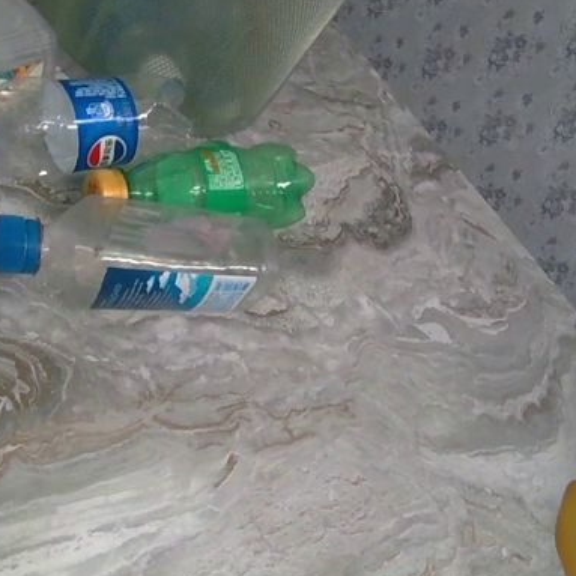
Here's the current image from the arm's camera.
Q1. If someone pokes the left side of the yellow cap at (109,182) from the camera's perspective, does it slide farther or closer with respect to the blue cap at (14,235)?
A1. farther

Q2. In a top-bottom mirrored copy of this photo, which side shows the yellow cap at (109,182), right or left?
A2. left

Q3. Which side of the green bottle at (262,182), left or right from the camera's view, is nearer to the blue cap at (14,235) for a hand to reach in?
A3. left

